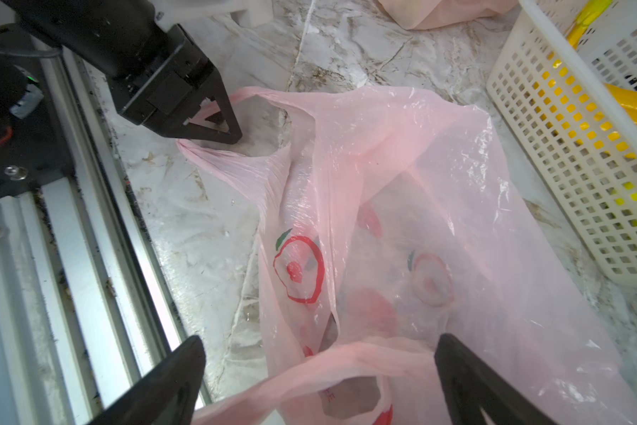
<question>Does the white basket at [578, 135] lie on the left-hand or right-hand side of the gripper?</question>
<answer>Right.</answer>
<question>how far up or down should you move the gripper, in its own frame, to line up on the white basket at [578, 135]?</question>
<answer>4.3 cm up.</answer>
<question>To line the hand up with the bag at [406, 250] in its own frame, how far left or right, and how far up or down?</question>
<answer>8.6 cm right, 5.7 cm down.</answer>
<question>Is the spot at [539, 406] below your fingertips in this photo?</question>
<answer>Yes.</answer>
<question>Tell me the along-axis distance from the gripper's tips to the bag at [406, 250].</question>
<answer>14.3 cm.</answer>
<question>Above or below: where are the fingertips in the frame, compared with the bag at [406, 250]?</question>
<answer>Below.</answer>
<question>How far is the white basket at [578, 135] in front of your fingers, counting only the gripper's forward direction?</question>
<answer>19.5 cm.</answer>
